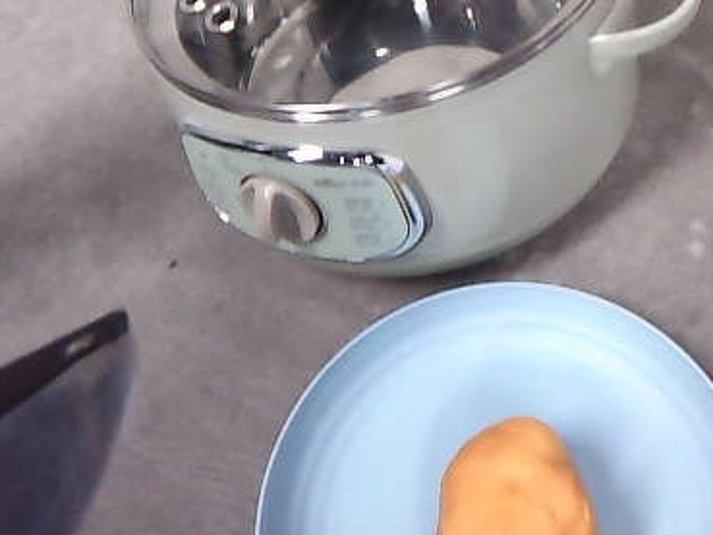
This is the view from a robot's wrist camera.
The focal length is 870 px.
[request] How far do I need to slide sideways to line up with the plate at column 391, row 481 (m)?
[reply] left: 0.022 meters
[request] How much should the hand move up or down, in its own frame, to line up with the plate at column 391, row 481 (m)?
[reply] down: 0.193 meters
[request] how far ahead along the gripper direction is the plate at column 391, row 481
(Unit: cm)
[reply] around 19.0 centimeters
